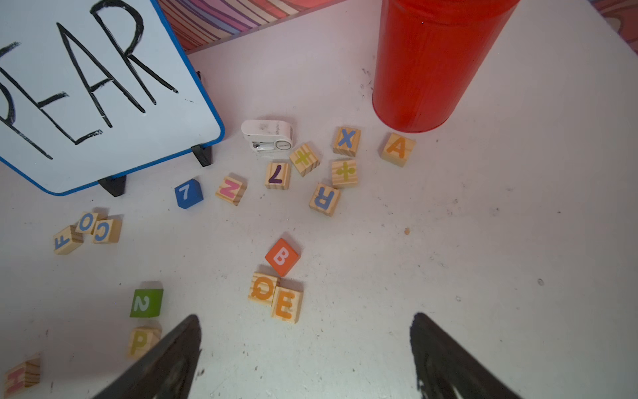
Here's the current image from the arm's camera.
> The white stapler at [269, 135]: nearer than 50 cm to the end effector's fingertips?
Yep
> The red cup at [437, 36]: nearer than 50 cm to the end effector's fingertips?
Yep
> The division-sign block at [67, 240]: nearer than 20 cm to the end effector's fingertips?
Nope
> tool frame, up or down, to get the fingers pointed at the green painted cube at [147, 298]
Down
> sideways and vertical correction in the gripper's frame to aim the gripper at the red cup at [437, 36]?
Right by 10.4 cm / up by 11.8 cm
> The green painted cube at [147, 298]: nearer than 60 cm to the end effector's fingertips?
Yep
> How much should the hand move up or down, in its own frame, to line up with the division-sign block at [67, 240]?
Down by 10.9 cm
